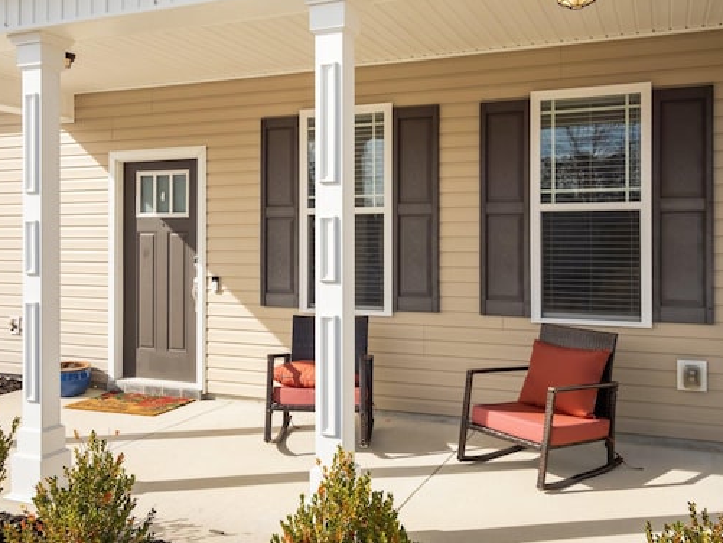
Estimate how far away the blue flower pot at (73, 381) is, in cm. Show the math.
Endpoints: (75, 361), (75, 397)
Actual size ≈ 31.4 cm
Apparent size = 397 - 361 = 36 px
Focal length ≈ 700 px
Distance = focal length * actual size / apparent size = 700 * 31.4 / 36 = 610.6 cm
